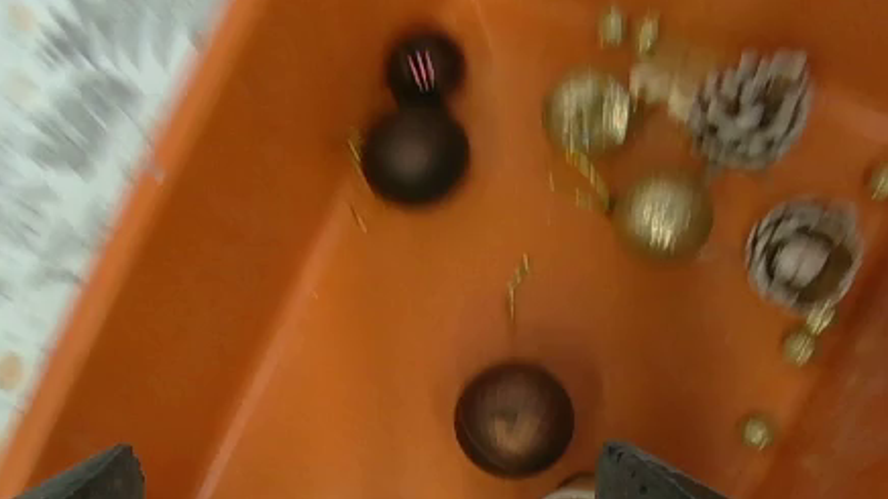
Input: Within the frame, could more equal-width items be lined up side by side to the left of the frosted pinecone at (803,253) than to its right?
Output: yes
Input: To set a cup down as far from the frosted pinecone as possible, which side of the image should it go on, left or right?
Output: left
